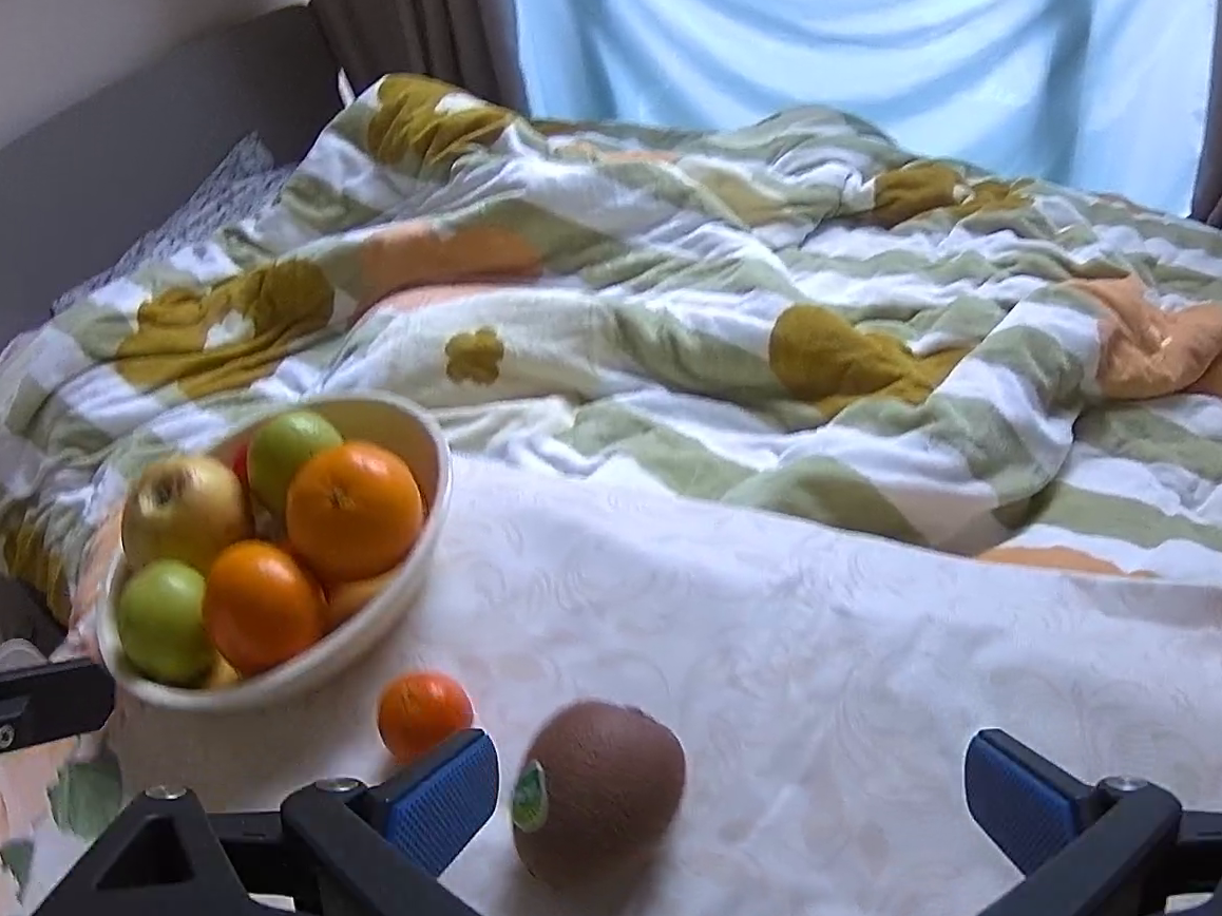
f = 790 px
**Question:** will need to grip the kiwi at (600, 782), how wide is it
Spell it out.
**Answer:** five centimetres

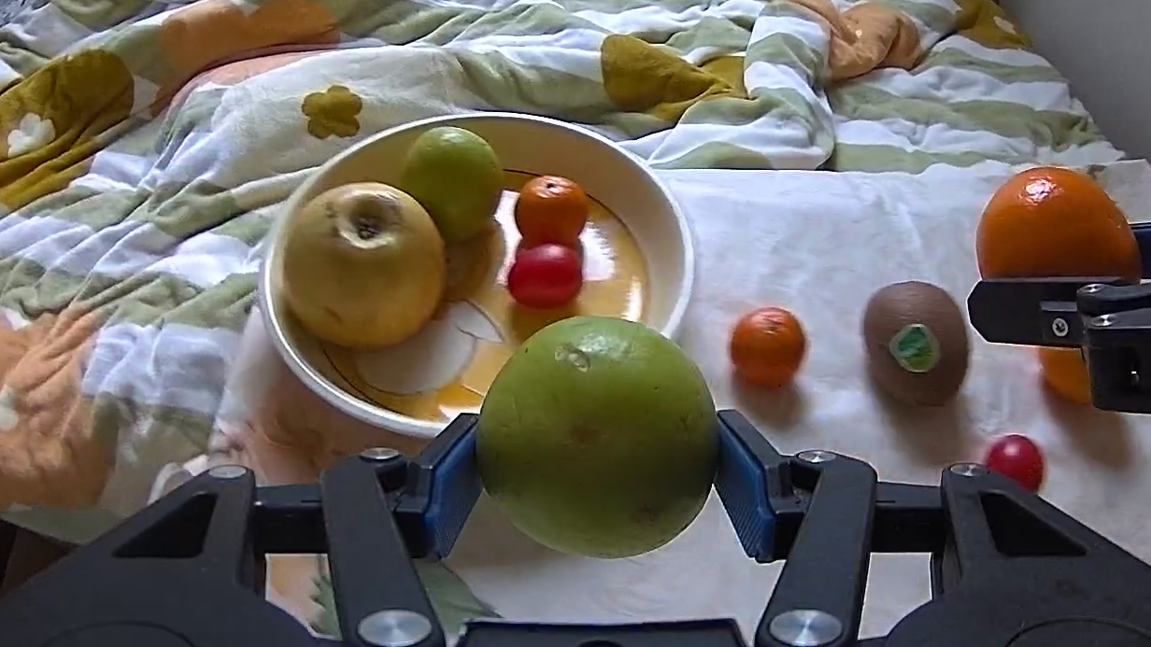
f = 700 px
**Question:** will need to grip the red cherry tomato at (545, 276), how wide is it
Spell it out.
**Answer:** three centimetres

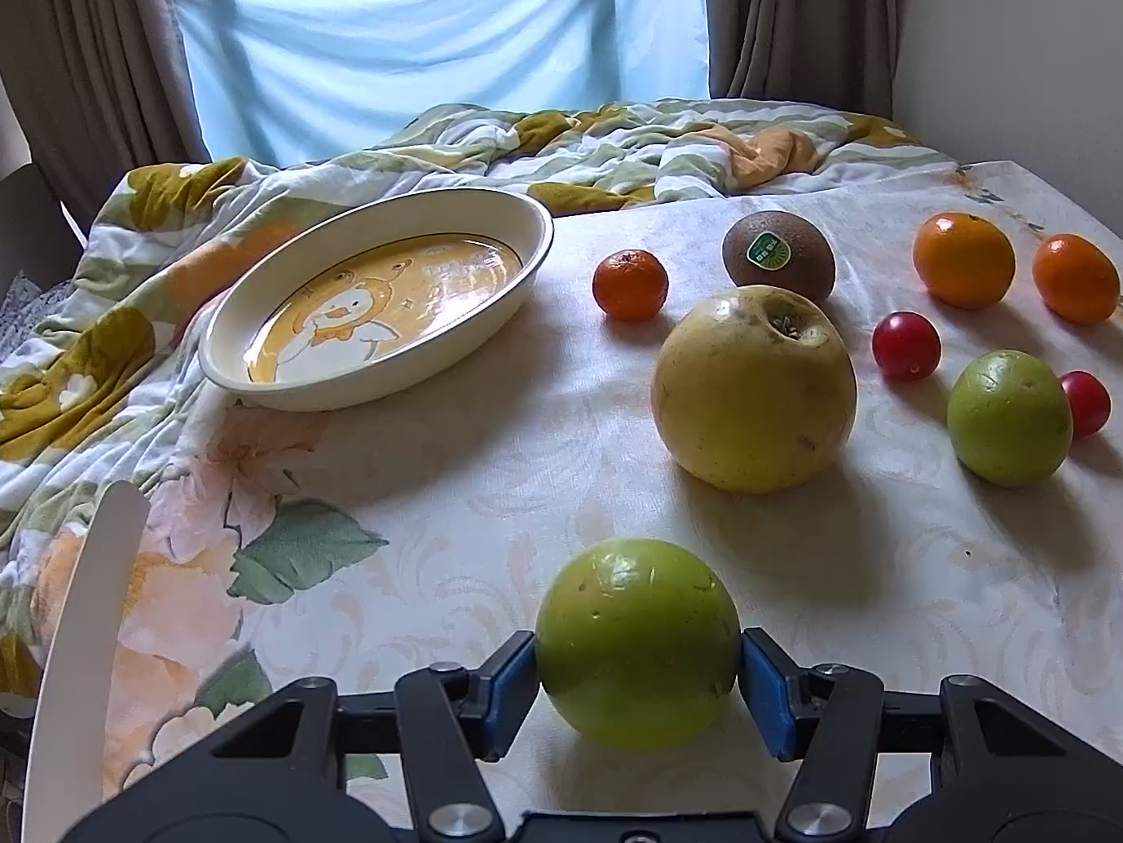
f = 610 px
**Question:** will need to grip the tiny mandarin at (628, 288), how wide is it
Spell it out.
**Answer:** three centimetres

